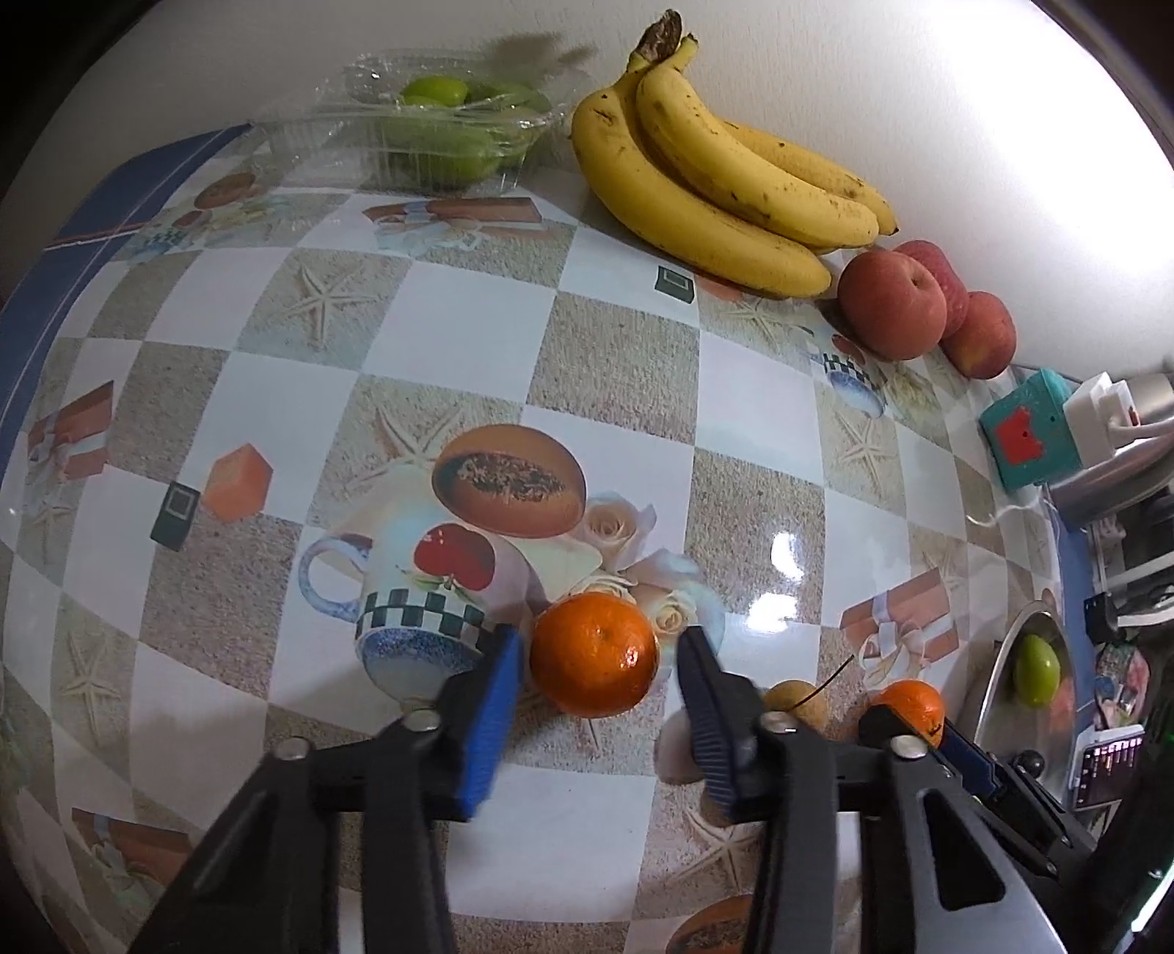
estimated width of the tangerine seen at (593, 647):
35 millimeters.
